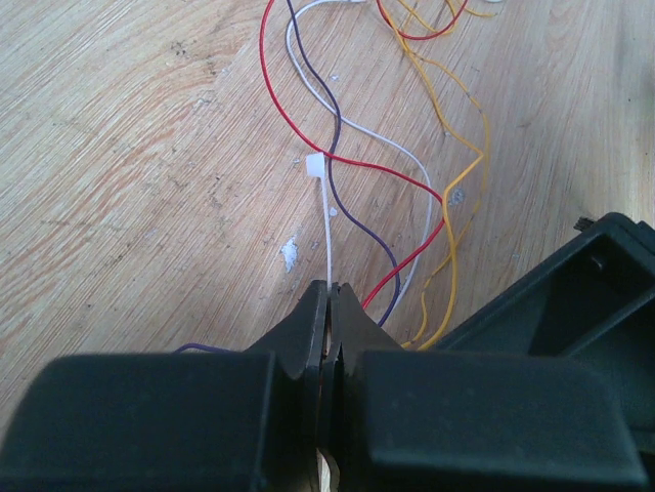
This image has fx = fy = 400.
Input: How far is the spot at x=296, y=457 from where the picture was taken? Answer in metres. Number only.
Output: 0.060
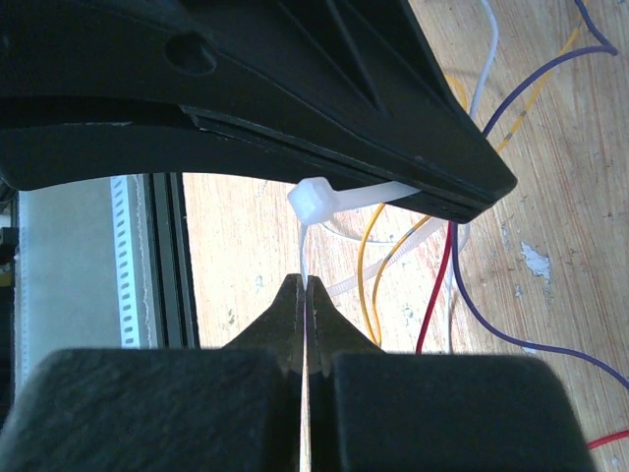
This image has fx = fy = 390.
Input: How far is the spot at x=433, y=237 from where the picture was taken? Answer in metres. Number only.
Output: 0.188
